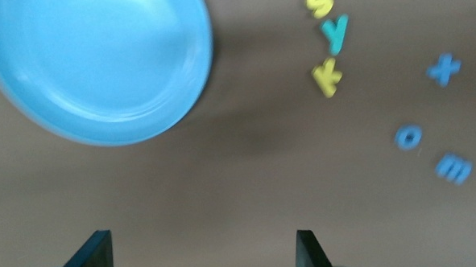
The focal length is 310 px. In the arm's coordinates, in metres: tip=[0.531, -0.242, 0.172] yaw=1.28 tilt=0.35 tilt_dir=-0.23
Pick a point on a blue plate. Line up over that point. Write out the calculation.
Blue plate: at (92, 29)
Going straight down, the gripper lands at: (209, 107)
Offset right in the image ≈ -0.104 m
Offset up in the image ≈ 0.084 m
Image right, in the arm's axes = (cos(yaw), sin(yaw)) = (cos(1.28), sin(1.28)) = (0.287, 0.958)
Image up, in the arm's axes = (-sin(yaw), cos(yaw)) = (-0.958, 0.287)
Move = offset right * image right + offset up * image up = -0.104 * (0.287, 0.958) + 0.084 * (-0.958, 0.287) = (-0.110, -0.076) m
New position = tip + move = (0.531, -0.242) + (-0.110, -0.076) = (0.421, -0.318) m
Distance to move = sqrt((-0.110)^2 + (-0.076)^2) = 0.134 m
Already lined up (within 0.02 m)? 0.134 >= 0.02, so no
